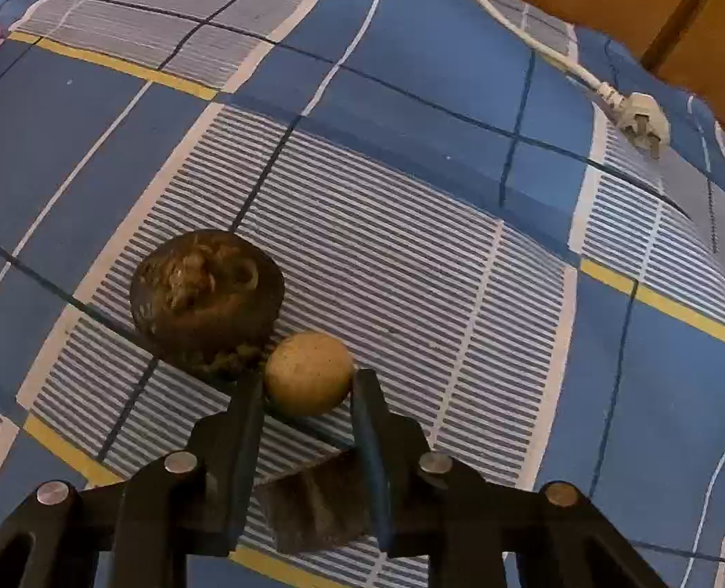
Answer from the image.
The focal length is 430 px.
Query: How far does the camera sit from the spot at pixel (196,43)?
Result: Around 17.8 cm.
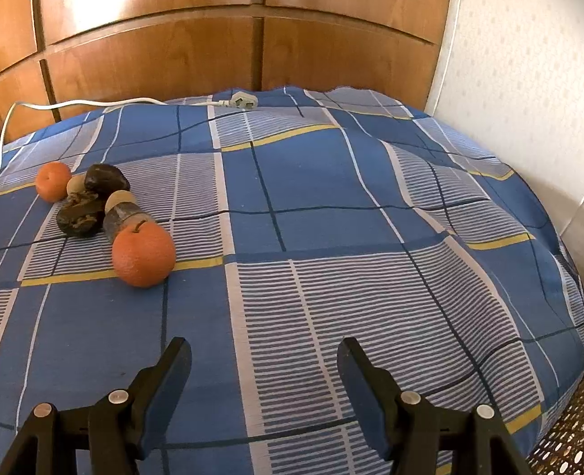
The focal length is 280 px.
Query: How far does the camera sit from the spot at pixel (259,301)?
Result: Around 15.4 cm.
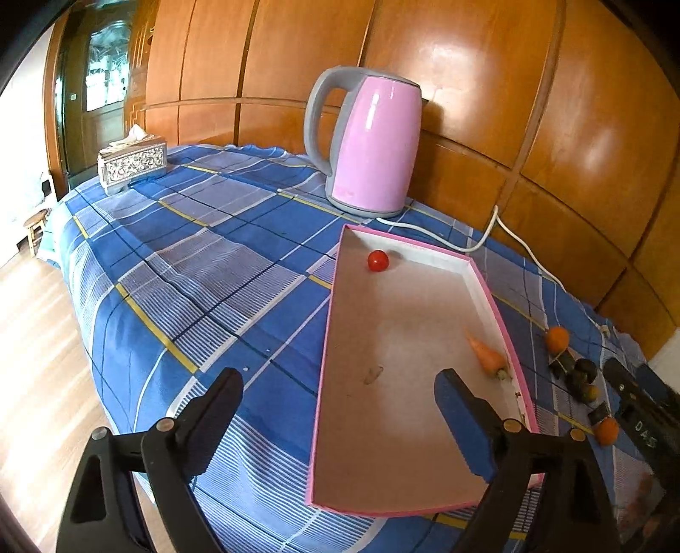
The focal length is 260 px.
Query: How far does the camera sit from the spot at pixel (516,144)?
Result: Around 36.9 cm.
